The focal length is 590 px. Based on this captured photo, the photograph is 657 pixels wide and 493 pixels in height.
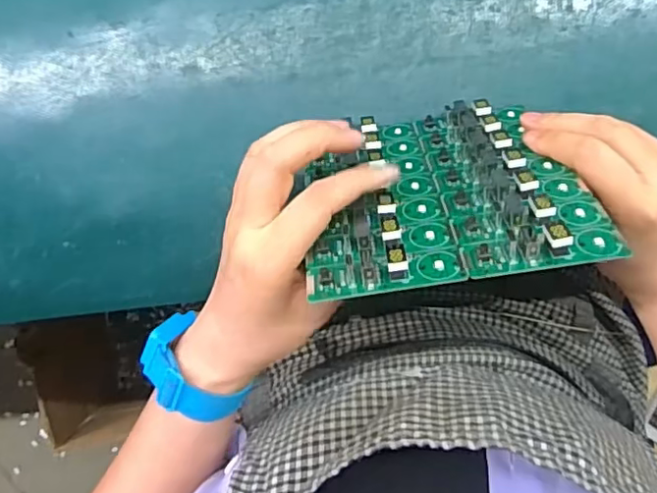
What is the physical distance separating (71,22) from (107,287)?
0.166 meters

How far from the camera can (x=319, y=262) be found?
0.270 metres

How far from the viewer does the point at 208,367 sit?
1.014 ft

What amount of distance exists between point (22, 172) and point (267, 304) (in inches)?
7.95

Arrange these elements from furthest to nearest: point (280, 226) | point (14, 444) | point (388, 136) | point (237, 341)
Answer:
point (14, 444), point (388, 136), point (237, 341), point (280, 226)

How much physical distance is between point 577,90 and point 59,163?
1.064ft

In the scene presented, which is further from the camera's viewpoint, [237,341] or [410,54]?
[410,54]

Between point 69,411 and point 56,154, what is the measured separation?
0.609m

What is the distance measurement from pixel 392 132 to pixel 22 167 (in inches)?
9.12

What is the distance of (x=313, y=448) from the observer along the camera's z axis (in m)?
0.300

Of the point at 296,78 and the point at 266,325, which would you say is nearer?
the point at 266,325

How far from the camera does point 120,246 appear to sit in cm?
37.4

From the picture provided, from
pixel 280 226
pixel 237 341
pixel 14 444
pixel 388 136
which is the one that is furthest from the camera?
pixel 14 444

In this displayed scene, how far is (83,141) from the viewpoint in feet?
1.220

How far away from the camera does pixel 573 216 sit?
0.265m

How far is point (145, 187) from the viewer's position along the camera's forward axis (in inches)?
14.55

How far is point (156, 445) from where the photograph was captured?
0.333m

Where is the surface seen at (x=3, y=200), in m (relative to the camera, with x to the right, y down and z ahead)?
(-0.204, -0.029, 0.376)

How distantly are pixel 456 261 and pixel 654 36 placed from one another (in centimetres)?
22.0

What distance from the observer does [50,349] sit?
86.0 centimetres

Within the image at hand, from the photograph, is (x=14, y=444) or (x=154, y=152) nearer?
(x=154, y=152)

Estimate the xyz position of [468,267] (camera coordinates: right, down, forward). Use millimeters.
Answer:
(60, 9, 249)

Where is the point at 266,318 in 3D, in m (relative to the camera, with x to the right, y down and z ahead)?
(-0.030, 0.035, 0.285)
